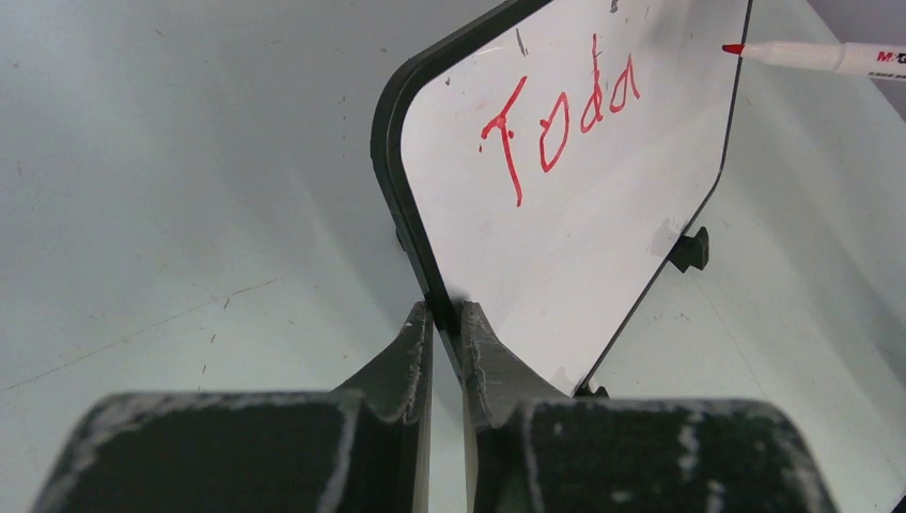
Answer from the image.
Straight-line distance from the fingertips of the gripper to the whiteboard at (551, 122): at most 3 centimeters? True or false?
false

Which way, left or right, should the whiteboard at (551, 122) be dragged across the image to reach the marker at (876, 61)?
right

If we drive the gripper forward 3 centimeters, do the fingertips go past the point where they'd be even with the marker at (876, 61)? True or false?
false

